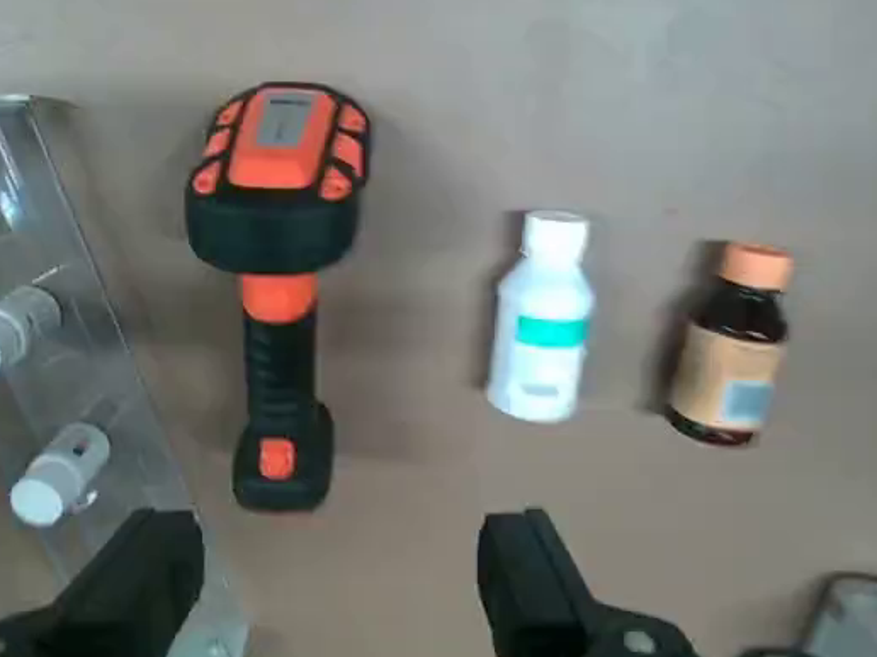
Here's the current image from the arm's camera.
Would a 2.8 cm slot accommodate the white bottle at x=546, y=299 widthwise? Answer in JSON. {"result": false}
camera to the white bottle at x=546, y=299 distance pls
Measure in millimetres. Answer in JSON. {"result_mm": 311}
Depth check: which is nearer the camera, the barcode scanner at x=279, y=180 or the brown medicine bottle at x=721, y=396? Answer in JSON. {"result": "barcode scanner"}
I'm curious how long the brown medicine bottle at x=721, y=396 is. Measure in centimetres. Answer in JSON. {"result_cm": 10.1}
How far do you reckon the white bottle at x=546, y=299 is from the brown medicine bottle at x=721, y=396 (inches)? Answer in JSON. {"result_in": 4.1}
